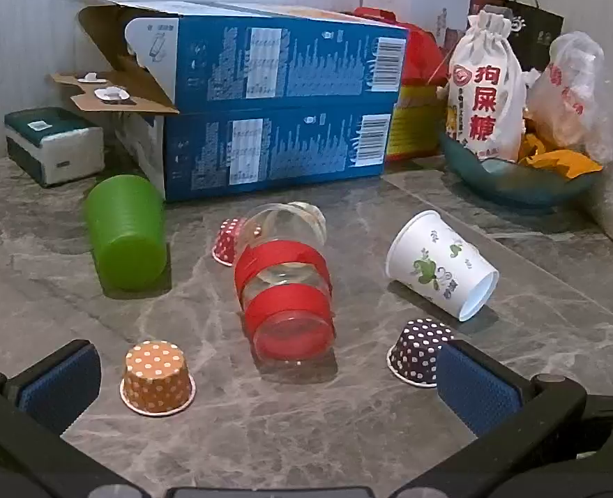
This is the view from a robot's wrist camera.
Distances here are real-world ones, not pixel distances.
need distance the point at <362, 234> to the point at <381, 183> about 15.6 centimeters
Report the depth value at the point at <547, 191>. about 58.9 centimeters
Could you check if the point at <224, 310> is closer to the camera than 17 centimeters? no
Is the distance from the camera to the point at <0, 485> smaller than the distance from the camera to the point at <381, 183>? yes
From the camera, how far is the point at <68, 40>? about 61.1 centimeters
